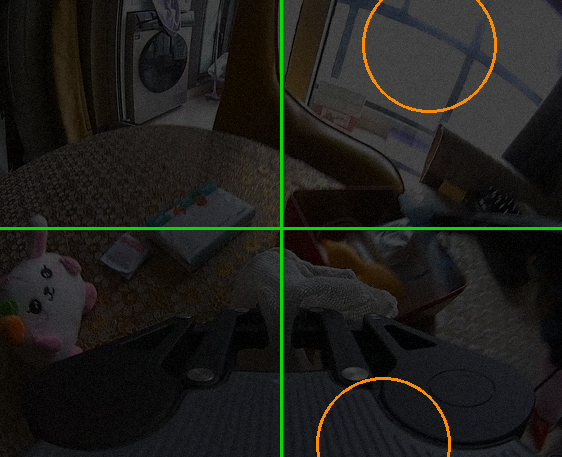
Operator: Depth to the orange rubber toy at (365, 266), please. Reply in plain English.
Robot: 25.8 cm or so.
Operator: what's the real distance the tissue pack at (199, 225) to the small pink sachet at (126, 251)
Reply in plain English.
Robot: Close to 9.3 cm.
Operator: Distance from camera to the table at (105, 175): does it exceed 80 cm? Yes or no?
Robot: no
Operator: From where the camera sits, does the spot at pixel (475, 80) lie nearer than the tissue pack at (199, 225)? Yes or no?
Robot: no
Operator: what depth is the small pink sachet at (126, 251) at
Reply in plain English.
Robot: The camera is 26.6 cm from the small pink sachet at (126, 251).
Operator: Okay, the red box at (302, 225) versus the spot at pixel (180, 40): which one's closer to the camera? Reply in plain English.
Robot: The red box at (302, 225) is nearer the lens.
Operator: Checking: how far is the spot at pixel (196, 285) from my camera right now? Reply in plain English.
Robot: I'd say 26.7 cm.
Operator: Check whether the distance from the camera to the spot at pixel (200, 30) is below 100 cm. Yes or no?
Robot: no
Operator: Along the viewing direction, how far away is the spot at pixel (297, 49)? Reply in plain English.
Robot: 76.2 cm or so.
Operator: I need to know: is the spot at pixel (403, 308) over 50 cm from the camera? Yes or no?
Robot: no
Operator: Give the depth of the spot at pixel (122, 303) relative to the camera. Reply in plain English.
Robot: The spot at pixel (122, 303) sits about 23.1 cm away.
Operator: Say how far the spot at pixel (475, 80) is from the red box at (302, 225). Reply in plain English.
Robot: Around 253.3 cm.
